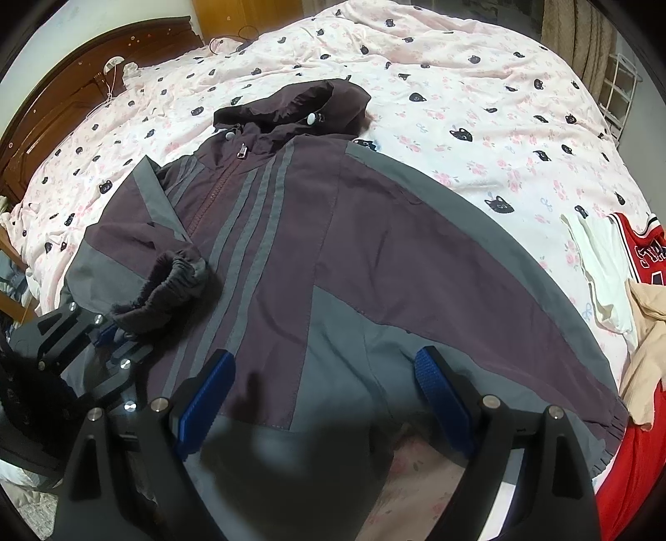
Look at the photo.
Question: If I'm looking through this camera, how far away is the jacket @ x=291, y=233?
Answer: 7.2 inches.

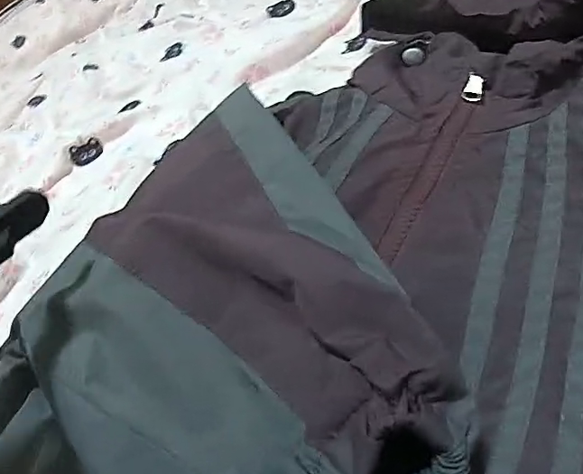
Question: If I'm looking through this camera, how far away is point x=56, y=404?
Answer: 8.5 inches.

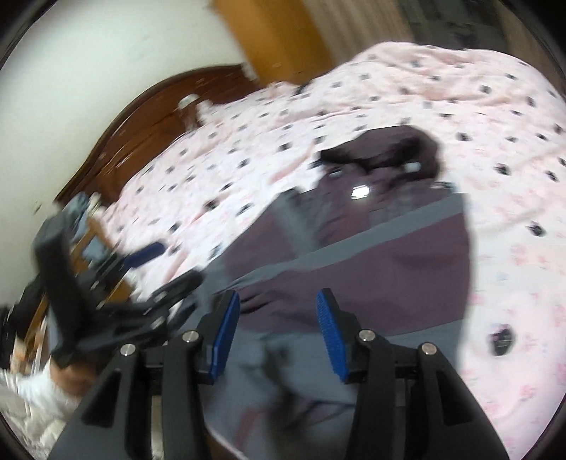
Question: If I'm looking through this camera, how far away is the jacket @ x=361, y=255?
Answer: 7.9 inches.

